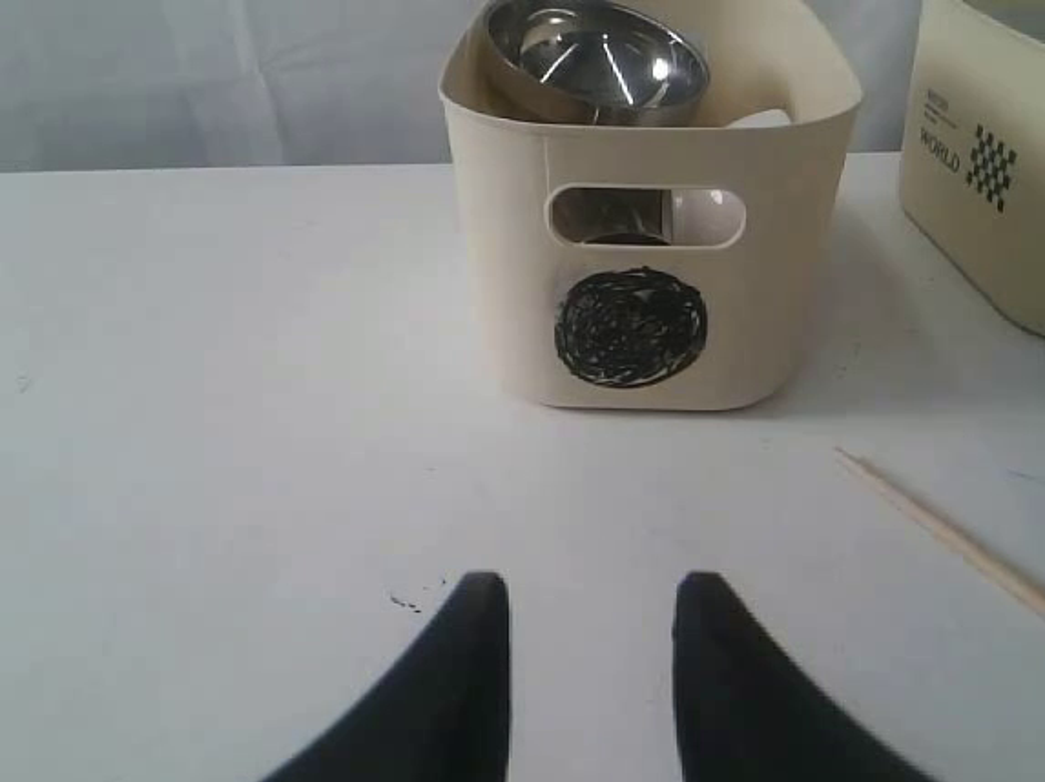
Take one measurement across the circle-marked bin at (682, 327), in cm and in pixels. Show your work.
Actual size ≈ 15.6 cm
Edge pixels: (460, 205), (832, 205)
Size in the image = 832 − 460 = 372 px
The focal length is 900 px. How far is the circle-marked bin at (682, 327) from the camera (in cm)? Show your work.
Depth = focal length × actual size / size in the image = 900 × 15.6 / 372 = 37.7 cm
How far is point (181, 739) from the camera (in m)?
0.286
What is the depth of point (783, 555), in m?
0.354
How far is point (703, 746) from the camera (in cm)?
9.8
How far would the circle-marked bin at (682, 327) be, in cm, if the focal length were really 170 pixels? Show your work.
Depth = focal length × actual size / size in the image = 170 × 15.6 / 372 = 7.1 cm
